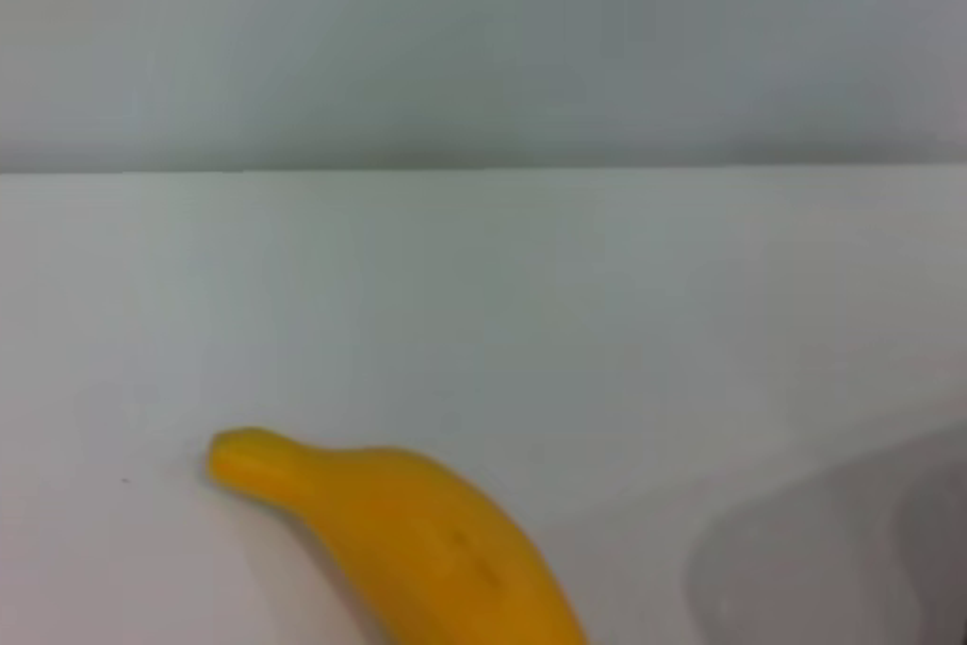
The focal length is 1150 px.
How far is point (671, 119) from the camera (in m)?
0.473
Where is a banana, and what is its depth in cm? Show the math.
Pixel: (432, 555)
Endpoints: (357, 588), (457, 476)
Size in pixels = √((457 − 357)² + (588 − 476)²) = 150 px
Physical size ≈ 3.3 cm
Distance from the camera = focal length × physical size ÷ size in pixels = 1150 × 3.3 ÷ 150 = 25.3 cm
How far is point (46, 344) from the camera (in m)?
0.316
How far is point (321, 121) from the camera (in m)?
0.418
